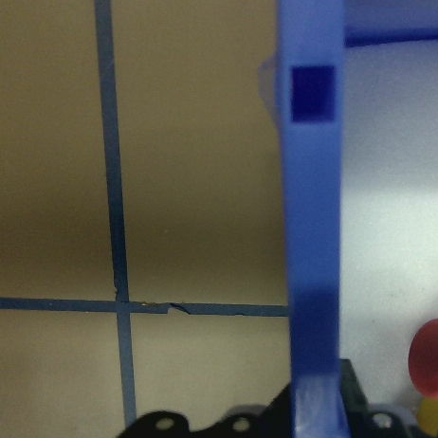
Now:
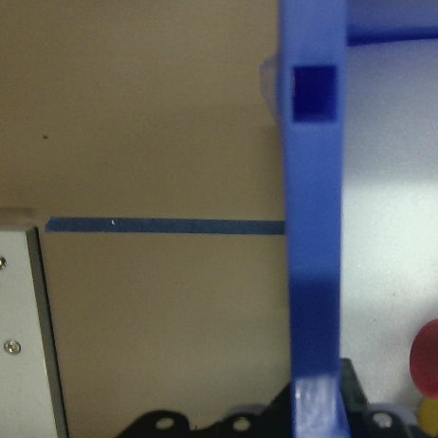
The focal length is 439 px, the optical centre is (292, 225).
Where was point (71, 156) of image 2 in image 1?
out of view
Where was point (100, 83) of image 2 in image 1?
out of view
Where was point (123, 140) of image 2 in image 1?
out of view
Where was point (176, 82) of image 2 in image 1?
out of view
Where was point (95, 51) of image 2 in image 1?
out of view
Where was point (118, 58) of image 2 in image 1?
out of view
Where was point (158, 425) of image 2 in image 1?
on the gripper
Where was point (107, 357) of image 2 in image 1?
out of view
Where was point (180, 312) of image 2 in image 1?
out of view
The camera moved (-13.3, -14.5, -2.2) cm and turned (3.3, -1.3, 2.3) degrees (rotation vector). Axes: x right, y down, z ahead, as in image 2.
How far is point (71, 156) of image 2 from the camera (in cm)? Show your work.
Match in image 1: out of view, so can't triangulate
Depth by eye: about 27.3 cm
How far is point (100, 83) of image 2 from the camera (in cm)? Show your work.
Match in image 1: out of view, so can't triangulate
Depth by eye: about 26.2 cm
